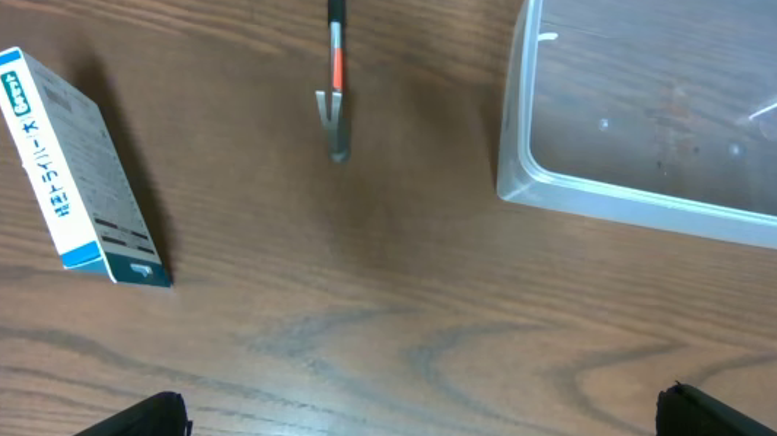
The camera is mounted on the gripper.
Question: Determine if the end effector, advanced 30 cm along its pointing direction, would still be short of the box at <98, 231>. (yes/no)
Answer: no

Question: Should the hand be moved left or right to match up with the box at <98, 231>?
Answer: I'd say left.

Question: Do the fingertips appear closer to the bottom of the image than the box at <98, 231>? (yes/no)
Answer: Yes.

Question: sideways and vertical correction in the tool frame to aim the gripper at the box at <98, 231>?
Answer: Move the gripper 18.2 cm left and 3.8 cm down.

